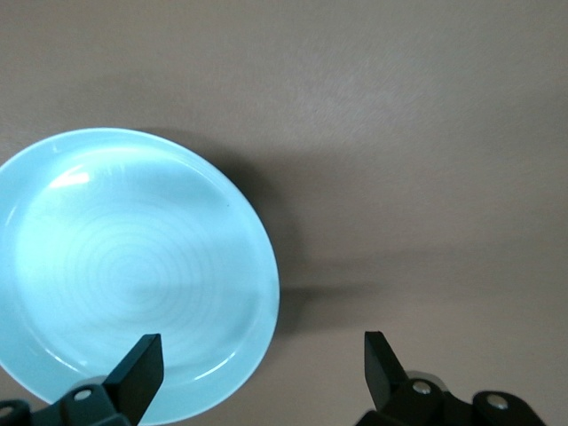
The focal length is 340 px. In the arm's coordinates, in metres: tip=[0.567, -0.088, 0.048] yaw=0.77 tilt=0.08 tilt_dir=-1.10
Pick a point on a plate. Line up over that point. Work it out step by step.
Plate: pixel (132, 266)
Spot straight below the gripper: (270, 293)
Error right in the image ~ -0.088 m
Error up in the image ~ 0.017 m
Image right, in the arm's axes = (cos(yaw), sin(yaw)) = (cos(0.77), sin(0.77)) = (0.718, 0.696)
Image up, in the arm's axes = (-sin(yaw), cos(yaw)) = (-0.696, 0.718)
Move = error right * image right + error up * image up = -0.088 * (0.718, 0.696) + 0.017 * (-0.696, 0.718) = (-0.075, -0.049) m
New position = tip + move = (0.567, -0.088) + (-0.075, -0.049) = (0.492, -0.137) m
Distance to move = sqrt((-0.075)**2 + (-0.049)**2) = 0.090 m
Lined up before the move (within 0.02 m)? 0.090 >= 0.02, so no
